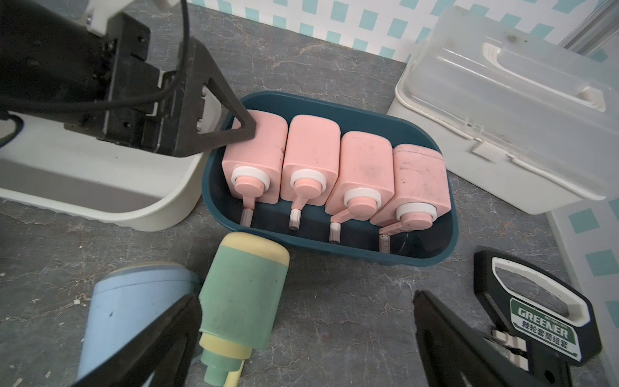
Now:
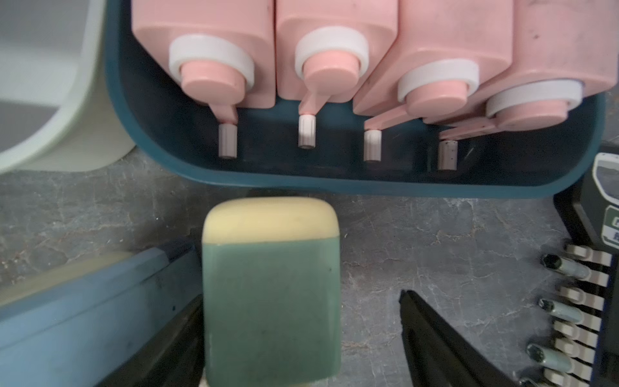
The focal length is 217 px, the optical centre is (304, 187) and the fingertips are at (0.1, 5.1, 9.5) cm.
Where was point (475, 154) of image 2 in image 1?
[406, 248]
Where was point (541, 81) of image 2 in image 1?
[412, 202]
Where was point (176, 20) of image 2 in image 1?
[240, 160]
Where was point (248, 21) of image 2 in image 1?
[270, 163]
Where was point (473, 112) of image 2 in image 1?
[393, 219]
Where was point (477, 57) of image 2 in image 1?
[375, 188]
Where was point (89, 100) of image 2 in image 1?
[181, 192]
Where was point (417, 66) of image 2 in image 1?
[348, 189]
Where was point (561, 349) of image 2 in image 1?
out of view
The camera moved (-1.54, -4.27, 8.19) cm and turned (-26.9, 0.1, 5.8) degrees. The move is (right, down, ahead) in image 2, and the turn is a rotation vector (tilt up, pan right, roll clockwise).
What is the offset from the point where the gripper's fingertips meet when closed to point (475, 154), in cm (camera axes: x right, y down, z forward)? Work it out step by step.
Same point in image 1: (406, 248)
Lens distortion: small
Without the rotation = (406, 248) rotated by (26.9, -0.1, -5.8) degrees = (405, 134)
Parallax in x = 405 - 475 = -70 px
Pixels from centre = 405 - 304 = 101 px
Depth = (focal length * move right - pixels from centre * move ahead) / parallax = (217 * (-1.54) - 101 * 8.19) / (-70) = (-334.18 - 827.19) / (-70) = -1161.37 / (-70) = 16.6 cm
Right of the camera = (x - centre x) * depth / focal length = (475 - 304) * 16.6 / 217 = 13.1 cm
Down from the camera = (y - centre y) * depth / focal length = (154 - 187) * 16.6 / 217 = -2.5 cm
From the fingertips = (right, down, depth) - fingertips = (13.1, -2.5, 16.6) - (0.1, 5.1, 9.5) = (13.0, -7.6, 7.1) cm
If I closed now, would that point be between the fingertips? no
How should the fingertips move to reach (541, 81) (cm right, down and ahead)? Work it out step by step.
Same point in image 1: (412, 202)
Lens distortion: small
Without the rotation = (412, 202) rotated by (26.9, -0.1, -5.8) degrees = (417, 83)
Parallax in x = 417 - 541 = -124 px
Pixels from centre = 417 - 304 = 113 px
Depth = (focal length * move right - pixels from centre * move ahead) / parallax = (217 * (-1.54) - 113 * 8.19) / (-124) = (-334.18 - 925.47) / (-124) = -1259.65 / (-124) = 10.2 cm
Right of the camera: about 11.2 cm
Down from the camera: about -4.7 cm
From the fingertips = (right, down, depth) - fingertips = (11.2, -4.7, 10.2) - (0.1, 5.1, 9.5) = (11.1, -9.8, 0.7) cm
If I closed now, would that point be between the fingertips? no
